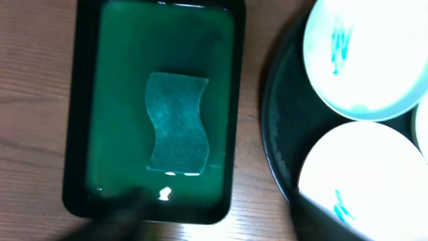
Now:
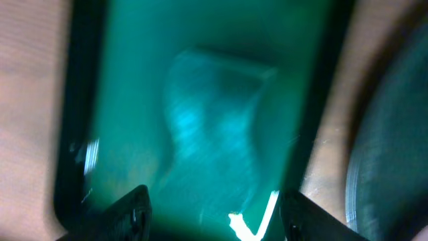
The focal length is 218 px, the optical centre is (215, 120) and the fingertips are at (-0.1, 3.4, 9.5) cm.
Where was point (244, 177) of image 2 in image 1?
[203, 143]
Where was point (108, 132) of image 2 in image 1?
[104, 133]
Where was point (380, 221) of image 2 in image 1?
[286, 161]
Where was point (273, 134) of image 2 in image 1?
[215, 117]
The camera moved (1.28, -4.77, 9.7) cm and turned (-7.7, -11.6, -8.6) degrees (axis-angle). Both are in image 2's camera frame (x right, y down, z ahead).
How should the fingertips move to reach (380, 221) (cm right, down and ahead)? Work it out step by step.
Match in image 1: (286, 161)
Lens distortion: small
With the camera's turn undone = (286, 161) rotated by (7.7, 11.6, 8.6) degrees = (331, 148)
Parallax in y = 148 - 221 = -73 px
Pixels from centre = 148 - 120 = 28 px
Depth = (focal length · move down - pixels from centre · move ahead) / parallax = (218 · (-4.77) - 28 · 9.7) / (-73) = (-1039.86 - 271.6) / (-73) = -1311.46 / (-73) = 18.0 cm
Right of the camera ≈ 13.8 cm
Down from the camera ≈ 8.4 cm
Offset = (right, down, depth) - fingertips = (13.8, 8.4, 18.0) - (-0.1, 3.4, 9.5) = (13.9, 5.0, 8.5) cm
Would the fingertips close on that exact spot? no
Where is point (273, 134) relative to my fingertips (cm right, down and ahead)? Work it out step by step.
Match in image 1: (215, 117)
Lens distortion: small
With the camera's turn undone = (215, 117) rotated by (7.7, 11.6, 8.6) degrees = (263, 91)
Parallax in y = 91 - 134 = -43 px
Pixels from centre = 91 - 120 = -29 px
Depth = (focal length · move down - pixels from centre · move ahead) / parallax = (218 · (-4.77) - (-29) · 9.7) / (-43) = (-1039.86 - (-281.3)) / (-43) = -758.56 / (-43) = 17.6 cm
Right of the camera = (x - centre x) · depth / focal length = (273 - 215) · 17.6 / 218 = 4.7 cm
Down from the camera = (y - centre y) · depth / focal length = (134 - 120) · 17.6 / 218 = 1.1 cm
Offset = (right, down, depth) - fingertips = (4.7, 1.1, 17.6) - (-0.1, 3.4, 9.5) = (4.8, -2.3, 8.1) cm
Would the fingertips close on that exact spot? no
